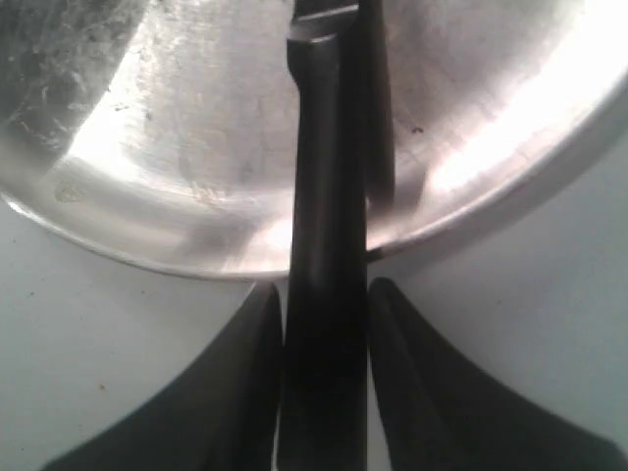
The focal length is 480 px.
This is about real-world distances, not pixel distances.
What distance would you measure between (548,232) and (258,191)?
0.270ft

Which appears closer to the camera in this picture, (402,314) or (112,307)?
(402,314)

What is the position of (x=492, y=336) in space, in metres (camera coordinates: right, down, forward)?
(0.050, 0.035, 0.137)

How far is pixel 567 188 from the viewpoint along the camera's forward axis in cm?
13.1

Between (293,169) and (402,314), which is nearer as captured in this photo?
(402,314)

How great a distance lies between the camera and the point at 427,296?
0.459ft

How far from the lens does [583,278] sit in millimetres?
131

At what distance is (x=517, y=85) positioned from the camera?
0.423 feet

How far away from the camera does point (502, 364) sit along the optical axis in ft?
0.448

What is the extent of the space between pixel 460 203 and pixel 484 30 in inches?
1.83

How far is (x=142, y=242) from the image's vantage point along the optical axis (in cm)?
14.8

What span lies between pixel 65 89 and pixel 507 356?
0.158 meters

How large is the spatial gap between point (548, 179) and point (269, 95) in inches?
3.21

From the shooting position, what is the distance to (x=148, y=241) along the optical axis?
0.148 m

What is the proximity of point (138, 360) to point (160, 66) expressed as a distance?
97 millimetres

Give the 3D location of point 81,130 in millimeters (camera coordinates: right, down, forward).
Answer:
(-75, -26, 158)

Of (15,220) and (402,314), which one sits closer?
(402,314)

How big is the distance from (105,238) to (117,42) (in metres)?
0.062

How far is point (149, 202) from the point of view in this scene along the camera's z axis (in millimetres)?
152

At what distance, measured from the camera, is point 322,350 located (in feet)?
0.347

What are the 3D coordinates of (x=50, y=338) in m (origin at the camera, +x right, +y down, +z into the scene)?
(-0.092, 0.044, 0.171)
